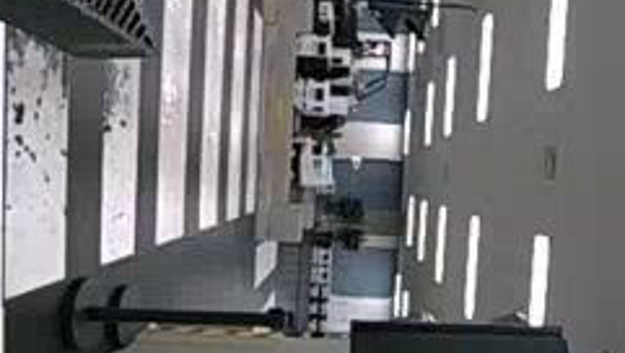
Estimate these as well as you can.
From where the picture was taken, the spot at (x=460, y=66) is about 817.5 centimeters away.
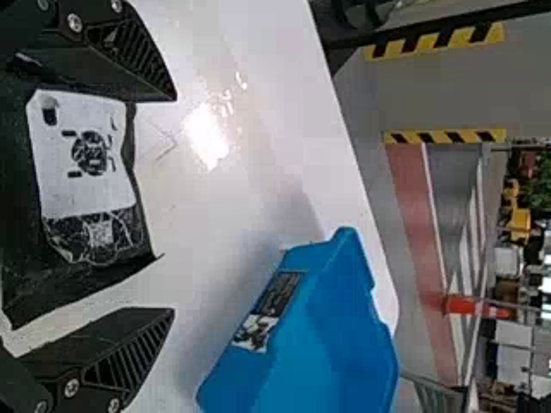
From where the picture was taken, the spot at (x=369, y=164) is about 245.7 centimeters away.
